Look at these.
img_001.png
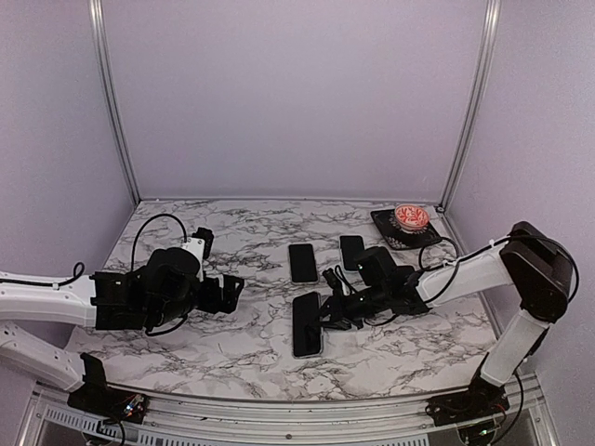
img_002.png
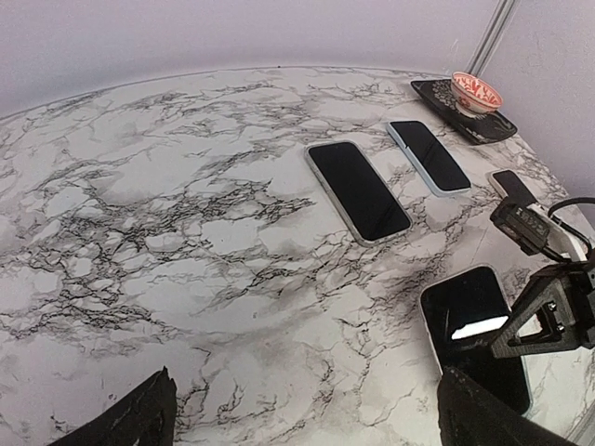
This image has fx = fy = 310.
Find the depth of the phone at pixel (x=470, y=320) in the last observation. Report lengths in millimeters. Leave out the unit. 243
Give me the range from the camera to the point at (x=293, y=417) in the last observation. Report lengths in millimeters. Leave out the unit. 218
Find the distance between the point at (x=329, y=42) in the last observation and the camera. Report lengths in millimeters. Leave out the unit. 544
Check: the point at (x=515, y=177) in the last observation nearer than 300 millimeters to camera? nope
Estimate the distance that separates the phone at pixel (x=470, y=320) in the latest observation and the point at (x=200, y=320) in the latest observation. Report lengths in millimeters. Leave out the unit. 236
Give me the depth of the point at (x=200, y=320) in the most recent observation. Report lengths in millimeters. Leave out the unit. 251
